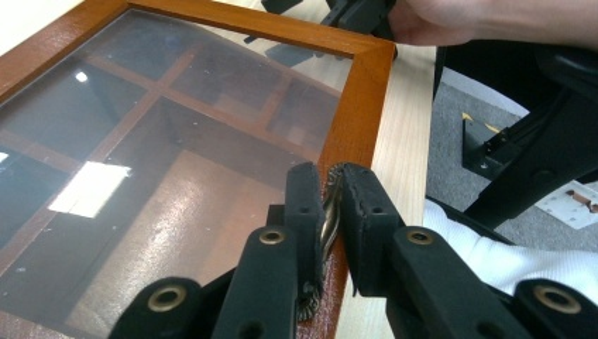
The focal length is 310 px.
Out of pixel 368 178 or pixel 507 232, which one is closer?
pixel 368 178

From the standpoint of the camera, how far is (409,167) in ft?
0.963

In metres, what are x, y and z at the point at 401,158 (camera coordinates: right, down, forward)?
(0.098, -0.011, 0.296)

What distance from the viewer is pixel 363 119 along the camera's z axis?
0.554ft

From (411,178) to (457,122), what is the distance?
5.084 ft

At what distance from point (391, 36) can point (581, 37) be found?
0.552 ft

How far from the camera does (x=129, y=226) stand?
5.02 inches

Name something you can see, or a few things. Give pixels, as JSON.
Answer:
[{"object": "small metal clasp", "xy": [329, 216]}, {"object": "glass lid", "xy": [141, 156]}]

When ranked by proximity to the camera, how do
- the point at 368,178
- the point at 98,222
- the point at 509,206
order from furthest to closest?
the point at 509,206 → the point at 98,222 → the point at 368,178

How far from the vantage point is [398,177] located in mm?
283

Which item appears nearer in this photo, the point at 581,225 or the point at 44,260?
the point at 44,260

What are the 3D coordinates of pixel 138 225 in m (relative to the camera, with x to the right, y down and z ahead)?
(-0.068, 0.024, 0.129)

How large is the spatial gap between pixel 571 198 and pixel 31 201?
1756mm

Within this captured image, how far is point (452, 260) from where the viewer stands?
64 mm

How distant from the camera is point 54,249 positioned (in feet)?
0.367

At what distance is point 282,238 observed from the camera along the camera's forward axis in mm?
72

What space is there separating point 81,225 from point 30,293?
0.030m

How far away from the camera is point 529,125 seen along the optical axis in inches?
51.91
